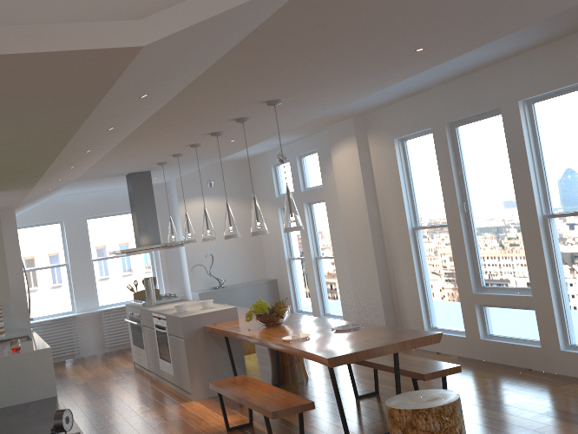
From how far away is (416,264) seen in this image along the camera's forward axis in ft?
27.9

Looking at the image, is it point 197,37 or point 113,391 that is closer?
point 197,37

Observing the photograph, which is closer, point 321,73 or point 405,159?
point 321,73

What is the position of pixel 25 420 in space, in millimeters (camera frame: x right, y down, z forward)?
(-2086, 1610, 6087)

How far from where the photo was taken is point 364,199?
9049 mm

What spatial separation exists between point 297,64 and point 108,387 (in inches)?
229

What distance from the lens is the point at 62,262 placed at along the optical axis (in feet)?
39.6

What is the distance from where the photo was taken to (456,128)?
7.56 meters

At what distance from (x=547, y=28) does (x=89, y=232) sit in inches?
336

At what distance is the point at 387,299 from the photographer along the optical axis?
9042 millimetres

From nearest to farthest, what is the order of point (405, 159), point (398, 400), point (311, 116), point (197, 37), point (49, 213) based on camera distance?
point (197, 37) < point (398, 400) < point (311, 116) < point (405, 159) < point (49, 213)

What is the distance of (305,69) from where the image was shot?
4693mm

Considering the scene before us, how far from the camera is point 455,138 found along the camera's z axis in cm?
759

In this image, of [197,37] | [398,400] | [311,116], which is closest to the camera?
[197,37]

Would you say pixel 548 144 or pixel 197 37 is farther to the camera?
pixel 548 144

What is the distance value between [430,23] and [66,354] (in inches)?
368

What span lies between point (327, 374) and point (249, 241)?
485cm

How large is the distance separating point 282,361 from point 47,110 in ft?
16.3

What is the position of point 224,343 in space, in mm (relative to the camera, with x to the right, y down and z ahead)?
(-655, 1272, 7811)

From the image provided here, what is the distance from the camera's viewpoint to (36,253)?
11918 millimetres

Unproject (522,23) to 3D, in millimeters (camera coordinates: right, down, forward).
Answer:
(1313, -1095, 4356)

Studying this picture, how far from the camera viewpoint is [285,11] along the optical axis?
10.9 ft

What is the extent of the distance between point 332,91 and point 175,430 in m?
3.16
